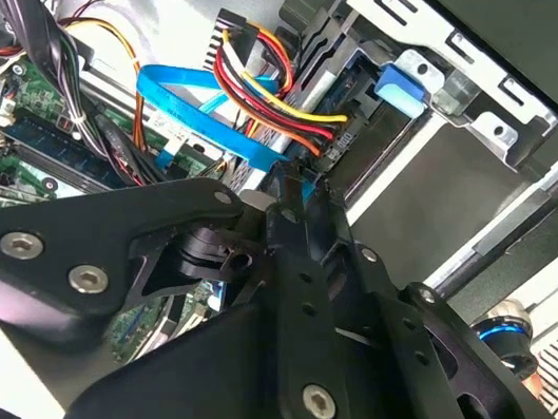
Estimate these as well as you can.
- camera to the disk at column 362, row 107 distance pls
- It's roughly 0.145 meters from the lens.
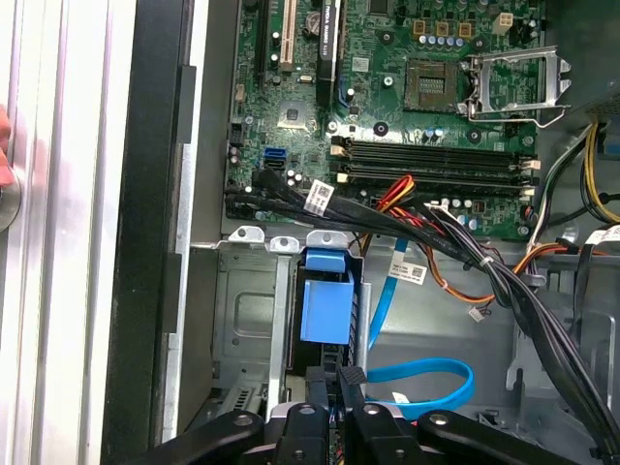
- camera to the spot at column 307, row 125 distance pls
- It's roughly 0.307 meters from the lens.
